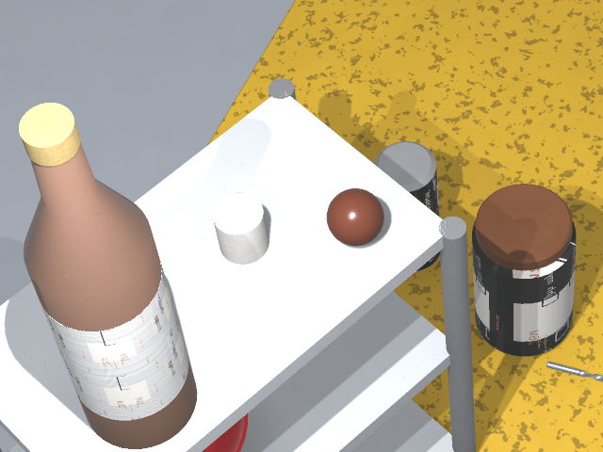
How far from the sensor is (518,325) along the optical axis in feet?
5.169

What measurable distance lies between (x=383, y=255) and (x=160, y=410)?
201 millimetres

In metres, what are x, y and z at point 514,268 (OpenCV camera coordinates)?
(0.173, 0.035, 1.510)

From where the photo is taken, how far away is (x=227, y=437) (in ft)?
4.561

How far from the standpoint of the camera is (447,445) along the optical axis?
156.6 centimetres

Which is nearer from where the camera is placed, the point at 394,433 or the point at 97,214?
the point at 97,214

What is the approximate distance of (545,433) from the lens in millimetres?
1580

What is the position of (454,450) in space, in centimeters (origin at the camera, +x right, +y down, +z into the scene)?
(12.8, 18.8, 155.9)

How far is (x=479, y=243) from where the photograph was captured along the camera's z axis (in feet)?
5.008

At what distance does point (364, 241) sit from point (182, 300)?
131 millimetres

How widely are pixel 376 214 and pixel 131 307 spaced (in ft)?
0.788

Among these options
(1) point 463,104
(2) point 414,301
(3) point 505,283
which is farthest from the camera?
(1) point 463,104

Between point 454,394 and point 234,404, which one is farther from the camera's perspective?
point 454,394

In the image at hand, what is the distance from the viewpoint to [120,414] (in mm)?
1182

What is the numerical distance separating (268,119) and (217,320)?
174mm

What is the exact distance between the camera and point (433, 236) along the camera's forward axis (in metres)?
1.293

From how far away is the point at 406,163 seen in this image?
5.207ft
